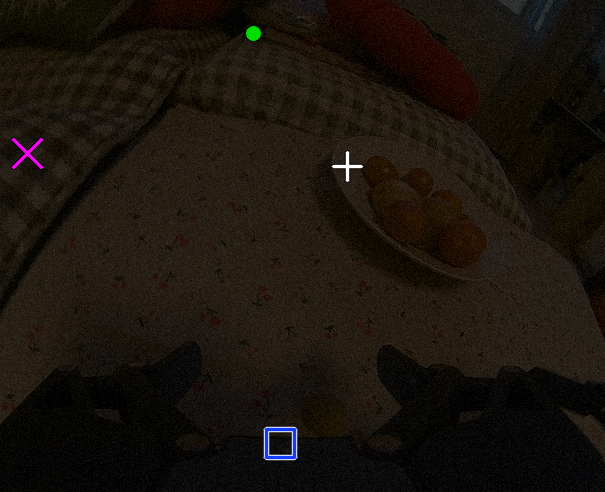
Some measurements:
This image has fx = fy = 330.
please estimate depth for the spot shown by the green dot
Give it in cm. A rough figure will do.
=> around 44 cm
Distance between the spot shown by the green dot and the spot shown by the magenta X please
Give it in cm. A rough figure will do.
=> around 39 cm
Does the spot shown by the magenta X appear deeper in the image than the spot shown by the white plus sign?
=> no
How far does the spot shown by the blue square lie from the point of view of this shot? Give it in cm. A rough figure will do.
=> around 6 cm
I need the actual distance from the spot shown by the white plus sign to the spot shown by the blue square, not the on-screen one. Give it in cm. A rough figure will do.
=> around 29 cm
